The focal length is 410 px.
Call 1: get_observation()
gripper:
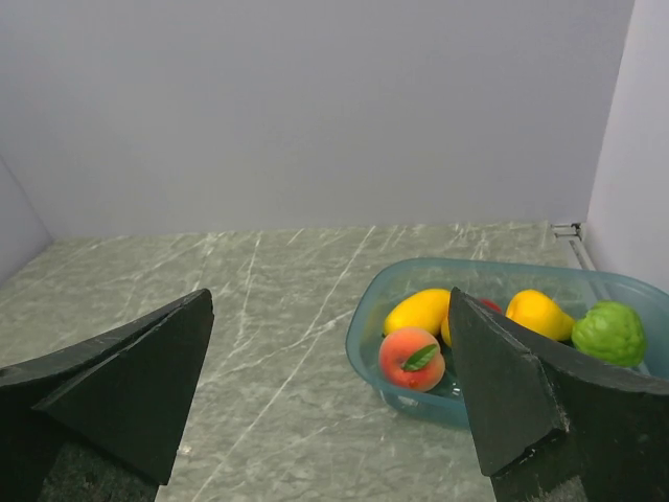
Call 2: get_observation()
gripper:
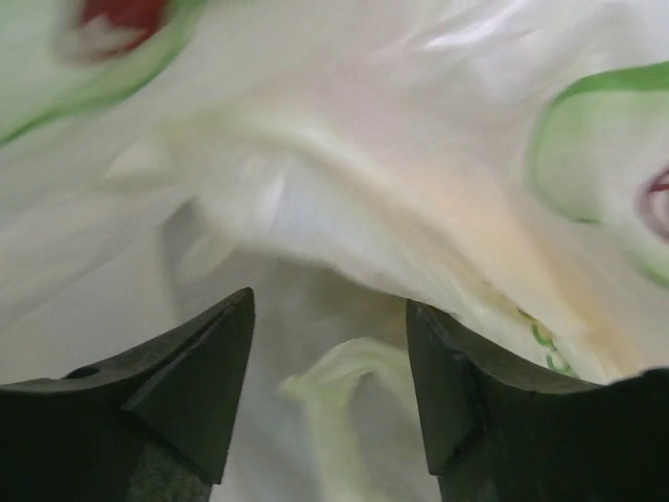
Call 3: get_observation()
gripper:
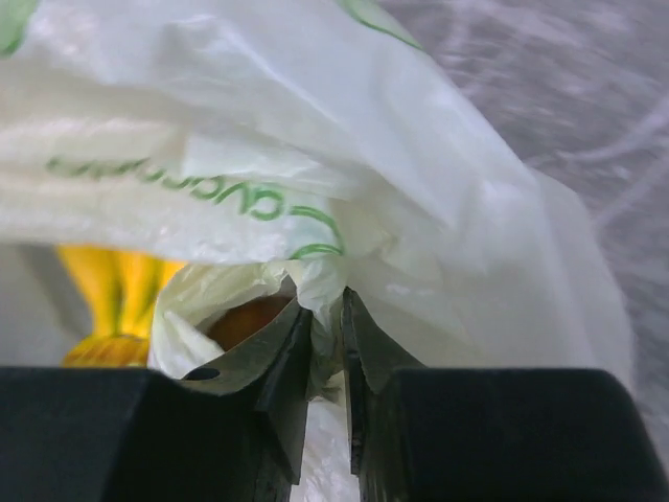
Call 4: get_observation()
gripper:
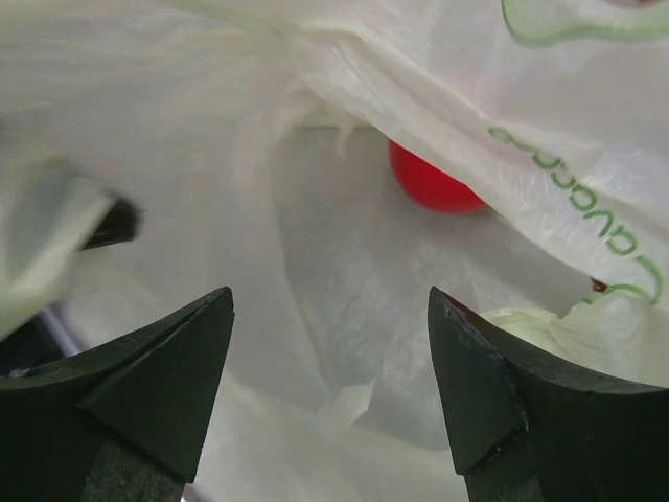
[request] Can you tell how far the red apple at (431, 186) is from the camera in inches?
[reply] 9.1 inches
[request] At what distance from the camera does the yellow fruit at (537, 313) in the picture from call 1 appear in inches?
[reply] 19.6 inches
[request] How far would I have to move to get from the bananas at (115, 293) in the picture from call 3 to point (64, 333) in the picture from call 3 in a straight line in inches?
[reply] 2.3 inches
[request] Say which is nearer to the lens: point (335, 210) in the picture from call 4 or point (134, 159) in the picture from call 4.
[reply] Point (335, 210) in the picture from call 4
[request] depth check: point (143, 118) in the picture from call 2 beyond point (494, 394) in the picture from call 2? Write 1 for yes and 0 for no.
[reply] 1
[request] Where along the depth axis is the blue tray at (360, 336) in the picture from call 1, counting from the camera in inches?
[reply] 19.0 inches
